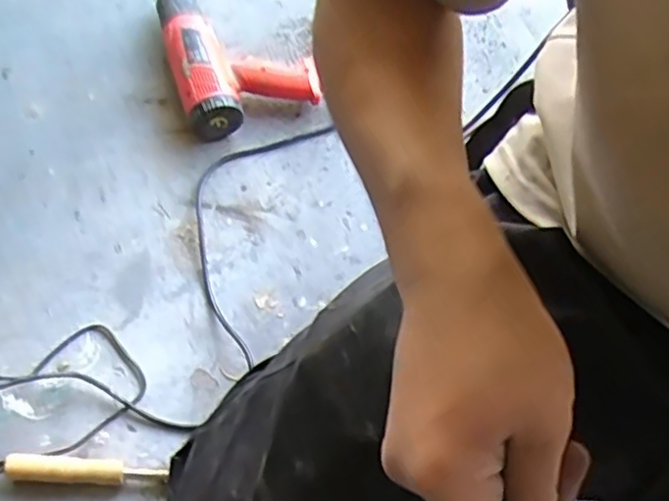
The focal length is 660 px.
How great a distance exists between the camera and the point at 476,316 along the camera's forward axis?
24.5 centimetres

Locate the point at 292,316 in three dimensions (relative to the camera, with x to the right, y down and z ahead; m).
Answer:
(-0.051, 0.081, 0.800)

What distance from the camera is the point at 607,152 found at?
332mm

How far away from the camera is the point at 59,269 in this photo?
0.798 m

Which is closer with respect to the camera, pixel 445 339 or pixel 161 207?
pixel 445 339

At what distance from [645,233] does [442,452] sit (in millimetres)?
198

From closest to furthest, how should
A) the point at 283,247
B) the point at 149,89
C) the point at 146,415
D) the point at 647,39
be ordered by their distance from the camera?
the point at 647,39 → the point at 146,415 → the point at 283,247 → the point at 149,89

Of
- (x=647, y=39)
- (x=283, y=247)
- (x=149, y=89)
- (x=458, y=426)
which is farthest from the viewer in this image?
(x=149, y=89)

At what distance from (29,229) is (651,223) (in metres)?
0.729

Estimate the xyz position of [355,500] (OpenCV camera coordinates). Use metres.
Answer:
(0.013, 0.158, 0.411)

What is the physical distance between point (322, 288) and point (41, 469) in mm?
375

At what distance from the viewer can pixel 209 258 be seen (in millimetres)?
805

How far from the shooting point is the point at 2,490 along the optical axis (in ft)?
2.242

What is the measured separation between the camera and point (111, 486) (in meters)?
0.689

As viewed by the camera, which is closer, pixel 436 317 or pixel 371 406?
pixel 436 317

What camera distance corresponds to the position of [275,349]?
0.787 m

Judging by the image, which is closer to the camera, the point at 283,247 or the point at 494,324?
the point at 494,324

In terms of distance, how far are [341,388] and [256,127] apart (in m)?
0.531

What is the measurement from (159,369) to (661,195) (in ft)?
1.910

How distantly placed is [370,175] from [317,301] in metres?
0.513

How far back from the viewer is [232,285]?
0.796 metres

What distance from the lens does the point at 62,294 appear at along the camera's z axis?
78.8 centimetres

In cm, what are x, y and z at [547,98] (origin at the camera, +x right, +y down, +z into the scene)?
(14.6, -10.4, 46.0)
